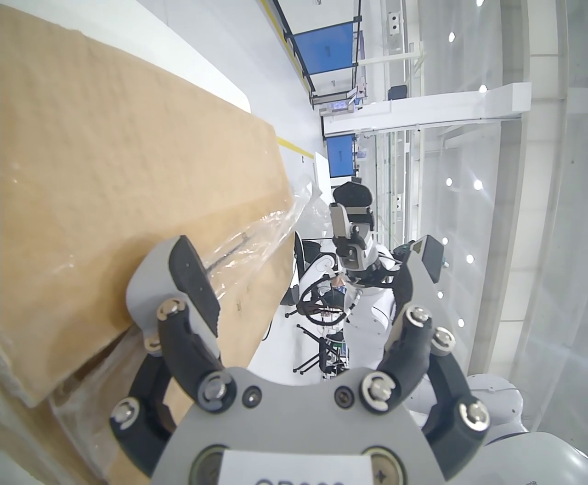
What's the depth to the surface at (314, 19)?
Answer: 287.3 cm
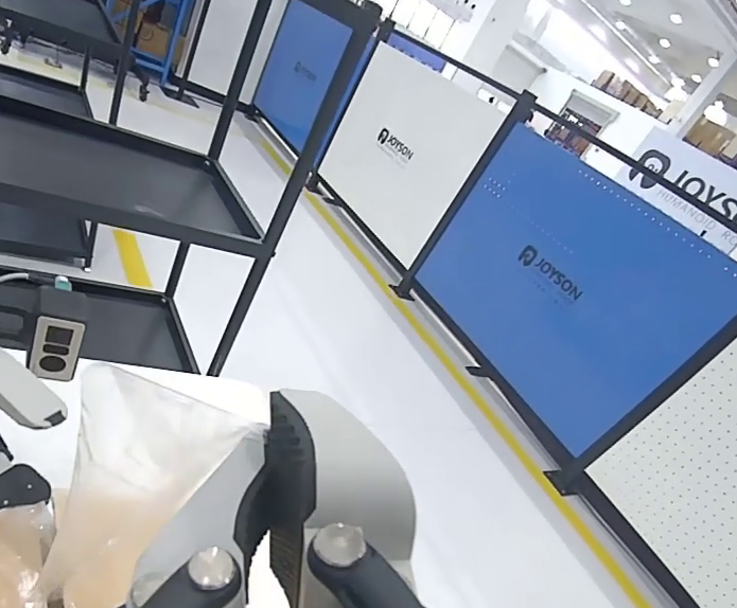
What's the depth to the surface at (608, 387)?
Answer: 211.1 cm
